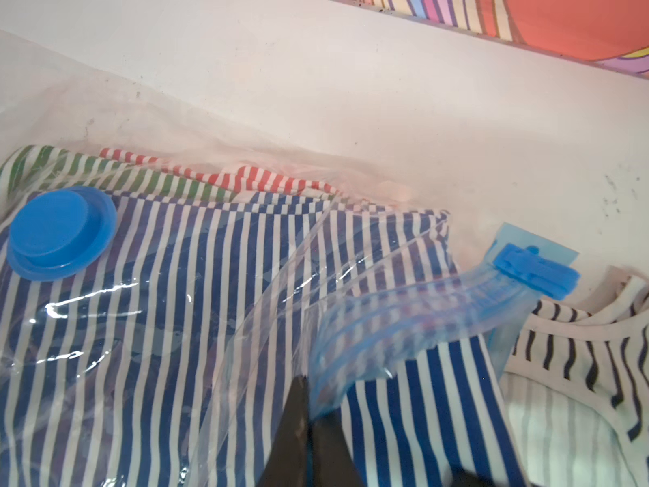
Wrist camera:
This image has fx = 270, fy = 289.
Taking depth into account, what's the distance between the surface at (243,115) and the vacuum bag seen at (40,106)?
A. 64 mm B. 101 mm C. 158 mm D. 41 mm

C.

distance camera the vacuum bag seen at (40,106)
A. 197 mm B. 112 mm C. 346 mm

A.

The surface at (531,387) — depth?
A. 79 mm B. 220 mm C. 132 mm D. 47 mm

B.

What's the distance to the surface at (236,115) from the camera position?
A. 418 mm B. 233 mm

B.

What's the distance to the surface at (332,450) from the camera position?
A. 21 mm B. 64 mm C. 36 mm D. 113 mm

B.

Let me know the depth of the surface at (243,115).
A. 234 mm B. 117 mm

A.

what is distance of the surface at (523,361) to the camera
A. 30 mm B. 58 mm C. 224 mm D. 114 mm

C.

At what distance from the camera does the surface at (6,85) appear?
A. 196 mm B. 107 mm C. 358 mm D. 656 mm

A.

